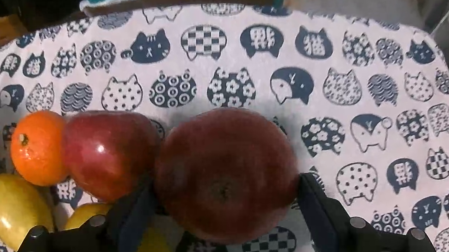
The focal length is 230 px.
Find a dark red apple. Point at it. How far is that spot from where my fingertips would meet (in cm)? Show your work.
Where the fingertips would meet: pixel (229, 180), depth ≈ 12.9 cm
Dark red apple: pixel (226, 168), depth ≈ 9.5 cm
Forward = object depth - fingertip depth = 9.5 - 12.9 = -3.4 cm
Right of the fingertips ≈ -0.2 cm
Down from the fingertips ≈ -1.5 cm
Distance = sqrt(forward^2 + right^2 + down^2) = sqrt((-3.4)^2 + (-0.2)^2 + (-1.5)^2) = 3.7 cm
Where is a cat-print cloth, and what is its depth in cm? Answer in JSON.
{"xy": [362, 96], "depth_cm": 19.2}
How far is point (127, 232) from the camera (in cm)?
7.3
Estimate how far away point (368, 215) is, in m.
0.155
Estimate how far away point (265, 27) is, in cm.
19.9
